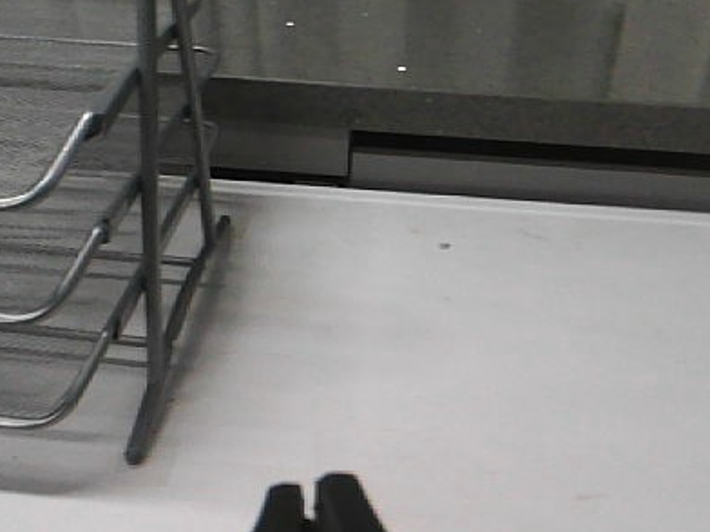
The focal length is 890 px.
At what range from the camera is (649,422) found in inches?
21.05

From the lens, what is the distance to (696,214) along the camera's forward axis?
76.8 cm

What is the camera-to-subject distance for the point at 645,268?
0.687m

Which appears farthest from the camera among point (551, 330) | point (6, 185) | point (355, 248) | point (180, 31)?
point (355, 248)

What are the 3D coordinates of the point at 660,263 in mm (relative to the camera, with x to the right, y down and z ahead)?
(231, -1, 696)

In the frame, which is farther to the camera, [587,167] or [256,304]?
[587,167]

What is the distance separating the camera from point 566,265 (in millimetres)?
687

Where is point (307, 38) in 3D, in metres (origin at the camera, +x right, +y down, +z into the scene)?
(-0.045, -0.209, 0.833)

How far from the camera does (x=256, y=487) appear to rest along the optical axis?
0.469 m

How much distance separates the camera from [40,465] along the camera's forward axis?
0.473 m

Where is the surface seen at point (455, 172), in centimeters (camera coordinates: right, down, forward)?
(8.5, -7.9, 77.0)

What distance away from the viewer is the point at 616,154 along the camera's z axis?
0.756m

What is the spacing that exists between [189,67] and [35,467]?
259 millimetres

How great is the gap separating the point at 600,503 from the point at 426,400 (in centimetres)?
11.6

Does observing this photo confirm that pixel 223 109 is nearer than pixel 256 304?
No

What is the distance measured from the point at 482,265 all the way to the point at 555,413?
0.171 meters

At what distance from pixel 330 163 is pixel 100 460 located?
369 millimetres

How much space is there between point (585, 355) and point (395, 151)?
26.2 centimetres

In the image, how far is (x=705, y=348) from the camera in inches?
23.79

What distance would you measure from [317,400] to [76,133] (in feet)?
0.721

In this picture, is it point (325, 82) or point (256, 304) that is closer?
point (256, 304)

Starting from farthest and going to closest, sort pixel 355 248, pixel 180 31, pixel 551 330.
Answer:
pixel 355 248
pixel 551 330
pixel 180 31

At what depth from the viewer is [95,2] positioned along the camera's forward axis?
0.678 m
